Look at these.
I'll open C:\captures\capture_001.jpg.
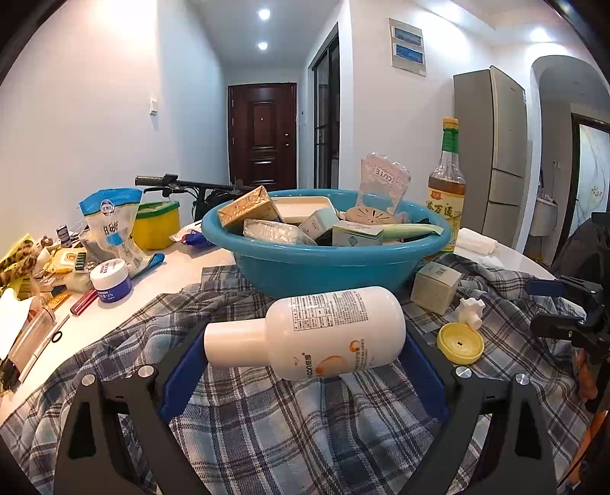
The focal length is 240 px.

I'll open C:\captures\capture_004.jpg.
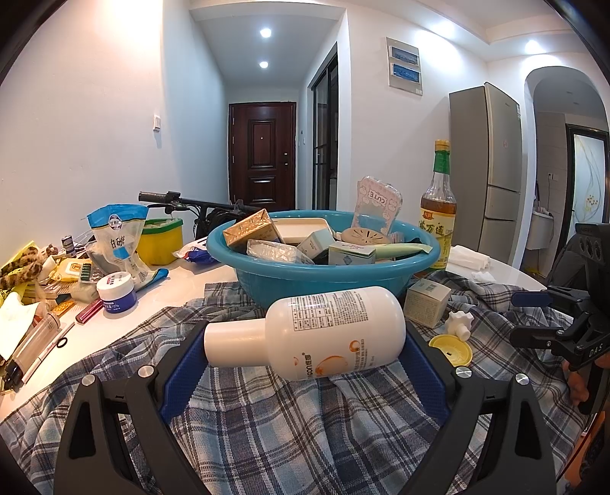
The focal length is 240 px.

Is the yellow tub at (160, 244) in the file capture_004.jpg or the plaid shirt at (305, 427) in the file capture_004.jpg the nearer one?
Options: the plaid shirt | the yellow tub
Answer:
the plaid shirt
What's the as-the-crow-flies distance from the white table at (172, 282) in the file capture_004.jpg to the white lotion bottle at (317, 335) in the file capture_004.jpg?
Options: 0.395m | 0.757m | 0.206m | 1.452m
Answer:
0.395m
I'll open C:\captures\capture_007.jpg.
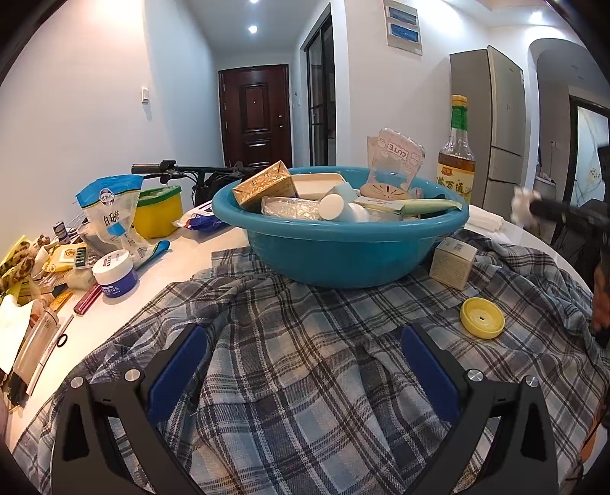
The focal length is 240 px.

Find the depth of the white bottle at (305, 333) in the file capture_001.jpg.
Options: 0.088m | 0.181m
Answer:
0.088m
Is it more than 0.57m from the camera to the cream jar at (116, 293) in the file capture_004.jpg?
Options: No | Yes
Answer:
No
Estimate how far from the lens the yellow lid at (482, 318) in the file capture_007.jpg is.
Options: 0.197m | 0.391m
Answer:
0.197m
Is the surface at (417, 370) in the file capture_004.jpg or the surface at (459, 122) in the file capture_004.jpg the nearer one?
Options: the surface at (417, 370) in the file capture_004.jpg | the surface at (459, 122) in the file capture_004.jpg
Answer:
the surface at (417, 370) in the file capture_004.jpg
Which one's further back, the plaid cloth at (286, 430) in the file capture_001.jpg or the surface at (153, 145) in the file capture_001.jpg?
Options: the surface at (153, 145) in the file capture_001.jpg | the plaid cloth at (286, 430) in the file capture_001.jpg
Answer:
the surface at (153, 145) in the file capture_001.jpg
